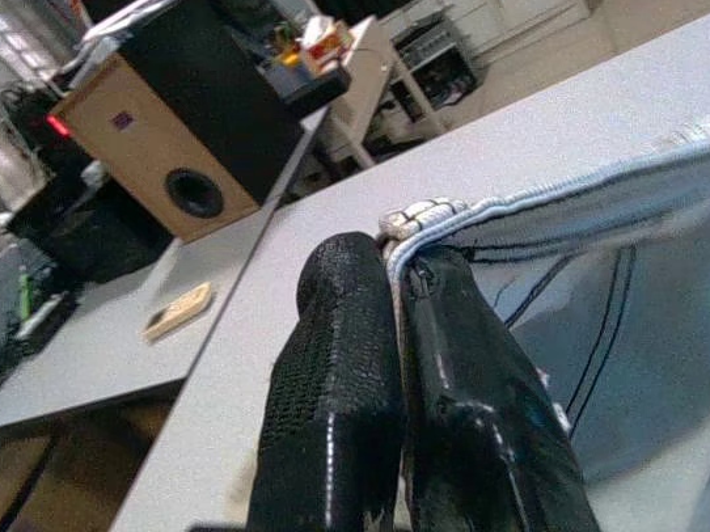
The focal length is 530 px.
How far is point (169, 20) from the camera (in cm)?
85.9
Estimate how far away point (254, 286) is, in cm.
74.2
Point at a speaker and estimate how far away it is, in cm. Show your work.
Location: (177, 113)
Endpoints: (123, 45), (269, 191)
Size in the image = sqrt((269 - 123)^2 + (191 - 45)^2) = 206 px
Real size ≈ 32.6 cm
Depth = focal length * real size / size in the image = 530 * 32.6 / 206 = 83.9 cm
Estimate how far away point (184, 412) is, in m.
0.60
